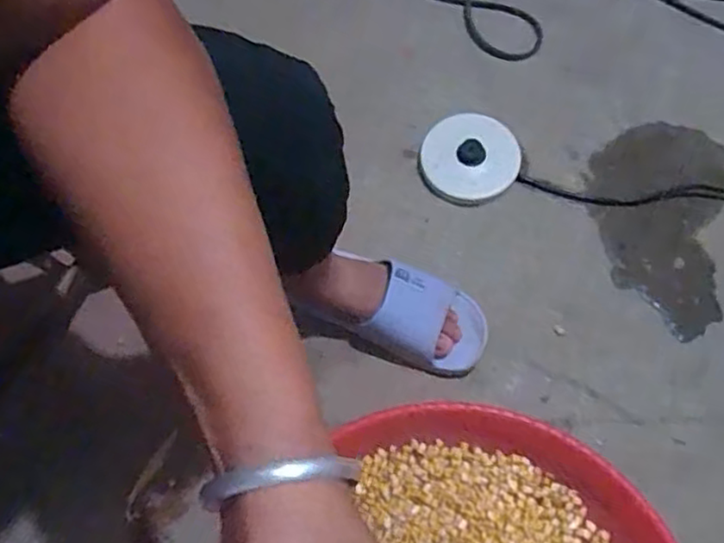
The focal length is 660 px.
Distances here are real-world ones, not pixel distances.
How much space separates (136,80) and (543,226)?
24.87 inches

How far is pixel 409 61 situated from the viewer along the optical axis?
3.021 feet

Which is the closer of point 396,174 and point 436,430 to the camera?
point 436,430

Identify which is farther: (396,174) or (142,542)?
(396,174)

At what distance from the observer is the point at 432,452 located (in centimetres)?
71.7

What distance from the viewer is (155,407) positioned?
0.727 metres

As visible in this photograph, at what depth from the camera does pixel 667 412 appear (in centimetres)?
73.1

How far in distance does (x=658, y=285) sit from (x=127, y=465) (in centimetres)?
64.2

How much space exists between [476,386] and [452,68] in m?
0.434

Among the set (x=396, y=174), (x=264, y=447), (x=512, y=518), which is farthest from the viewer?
(x=396, y=174)

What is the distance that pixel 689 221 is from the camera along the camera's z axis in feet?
2.679

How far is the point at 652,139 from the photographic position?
0.859 metres

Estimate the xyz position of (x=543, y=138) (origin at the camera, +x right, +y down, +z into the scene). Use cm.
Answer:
(23.5, -17.2, 86.1)

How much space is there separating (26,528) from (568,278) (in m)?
0.659

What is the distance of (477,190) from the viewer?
32.50 inches

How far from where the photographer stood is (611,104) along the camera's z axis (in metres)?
0.877

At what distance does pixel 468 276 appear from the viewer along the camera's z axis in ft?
2.615

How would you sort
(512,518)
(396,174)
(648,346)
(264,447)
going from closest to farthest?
1. (264,447)
2. (512,518)
3. (648,346)
4. (396,174)

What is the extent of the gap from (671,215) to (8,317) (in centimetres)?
77.3

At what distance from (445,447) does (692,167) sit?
0.473 meters

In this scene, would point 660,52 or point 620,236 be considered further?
point 660,52

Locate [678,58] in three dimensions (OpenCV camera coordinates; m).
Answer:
(0.432, -0.291, 0.906)

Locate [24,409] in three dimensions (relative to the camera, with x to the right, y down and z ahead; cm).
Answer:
(-36.0, 14.7, 70.9)
